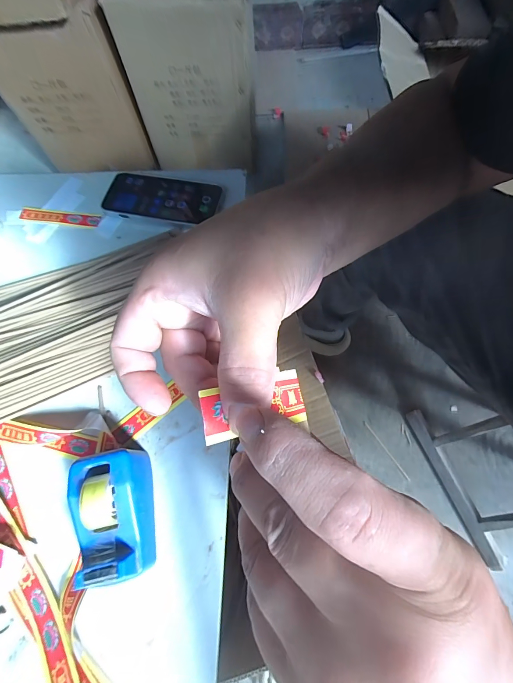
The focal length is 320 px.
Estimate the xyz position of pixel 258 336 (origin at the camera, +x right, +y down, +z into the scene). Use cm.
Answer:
(0.1, -0.2, 13.6)

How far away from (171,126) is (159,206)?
0.656 m

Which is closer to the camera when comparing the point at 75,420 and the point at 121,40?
the point at 75,420

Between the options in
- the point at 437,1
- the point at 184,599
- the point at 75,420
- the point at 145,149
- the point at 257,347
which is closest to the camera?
the point at 257,347

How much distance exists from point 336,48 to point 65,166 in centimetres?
110.8

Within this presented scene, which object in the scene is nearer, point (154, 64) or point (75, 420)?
point (75, 420)

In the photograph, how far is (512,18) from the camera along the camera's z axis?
3.389 feet

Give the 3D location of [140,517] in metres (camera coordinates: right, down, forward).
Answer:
(-0.098, 0.149, 0.269)

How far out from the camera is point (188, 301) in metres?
0.154

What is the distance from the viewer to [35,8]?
0.685 m

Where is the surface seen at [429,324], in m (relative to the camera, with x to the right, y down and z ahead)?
(0.211, -0.021, 0.390)

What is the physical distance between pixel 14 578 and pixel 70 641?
7.4cm

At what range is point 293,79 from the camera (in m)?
1.202

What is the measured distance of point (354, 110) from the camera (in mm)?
1112

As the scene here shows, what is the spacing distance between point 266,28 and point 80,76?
2.793ft

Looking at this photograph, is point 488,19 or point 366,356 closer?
point 366,356

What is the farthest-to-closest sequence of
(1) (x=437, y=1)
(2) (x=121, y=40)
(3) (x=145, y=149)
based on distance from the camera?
(1) (x=437, y=1), (3) (x=145, y=149), (2) (x=121, y=40)

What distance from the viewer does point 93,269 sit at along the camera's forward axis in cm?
39.1

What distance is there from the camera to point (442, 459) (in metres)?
0.683

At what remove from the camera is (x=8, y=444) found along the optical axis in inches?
12.88

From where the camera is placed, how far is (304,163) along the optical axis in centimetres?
112.2

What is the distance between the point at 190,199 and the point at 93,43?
642mm

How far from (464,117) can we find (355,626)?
0.318 metres
